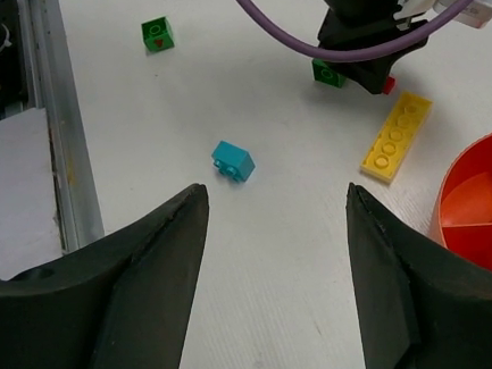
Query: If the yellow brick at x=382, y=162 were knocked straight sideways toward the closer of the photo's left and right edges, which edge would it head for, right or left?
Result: Right
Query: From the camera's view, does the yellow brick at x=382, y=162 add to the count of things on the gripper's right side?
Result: Yes
